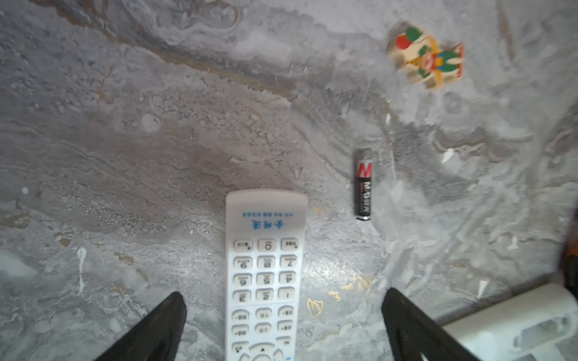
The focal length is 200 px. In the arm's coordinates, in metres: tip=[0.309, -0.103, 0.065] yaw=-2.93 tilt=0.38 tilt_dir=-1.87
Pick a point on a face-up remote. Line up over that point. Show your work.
Face-up remote: at (265, 274)
Going straight down, the gripper lands at: (271, 267)
Gap right in the picture: about -0.003 m
Gap up in the picture: about -0.004 m
Picture right, in the arm's axes = (cos(yaw), sin(yaw)) = (cos(-2.93), sin(-2.93)) = (-0.978, -0.210)
Picture up, in the arm's axes = (-sin(yaw), cos(yaw)) = (0.210, -0.978)
Move = gap right * picture right + gap up * picture up = -0.003 * (-0.978, -0.210) + (-0.004) * (0.210, -0.978) = (0.002, 0.005) m
Target = tip + move = (0.309, -0.103) + (0.002, 0.005) = (0.311, -0.098) m
Distance to move = sqrt(0.002^2 + 0.005^2) = 0.005 m
Lined up before the move (within 0.02 m)? 0.005 < 0.02, so yes
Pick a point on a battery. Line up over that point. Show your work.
Battery: at (363, 187)
Going straight down, the gripper lands at: (271, 267)
Gap right in the picture: about 0.068 m
Gap up in the picture: about 0.043 m
Picture right, in the arm's axes = (cos(yaw), sin(yaw)) = (cos(-2.93), sin(-2.93)) = (-0.978, -0.210)
Picture up, in the arm's axes = (-sin(yaw), cos(yaw)) = (0.210, -0.978)
Move = gap right * picture right + gap up * picture up = 0.068 * (-0.978, -0.210) + 0.043 * (0.210, -0.978) = (-0.057, -0.056) m
Target = tip + move = (0.309, -0.103) + (-0.057, -0.056) = (0.252, -0.159) m
Distance to move = sqrt((-0.057)^2 + (-0.056)^2) = 0.080 m
Lined up before the move (within 0.02 m)? 0.080 >= 0.02, so no
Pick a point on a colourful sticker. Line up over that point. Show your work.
Colourful sticker: at (427, 58)
Going straight down, the gripper lands at: (271, 267)
Gap right in the picture: about 0.110 m
Gap up in the picture: about 0.125 m
Picture right, in the arm's axes = (cos(yaw), sin(yaw)) = (cos(-2.93), sin(-2.93)) = (-0.978, -0.210)
Picture up, in the arm's axes = (-sin(yaw), cos(yaw)) = (0.210, -0.978)
Move = gap right * picture right + gap up * picture up = 0.110 * (-0.978, -0.210) + 0.125 * (0.210, -0.978) = (-0.081, -0.145) m
Target = tip + move = (0.309, -0.103) + (-0.081, -0.145) = (0.228, -0.248) m
Distance to move = sqrt((-0.081)^2 + (-0.145)^2) = 0.166 m
Lined up before the move (within 0.02 m)? 0.166 >= 0.02, so no
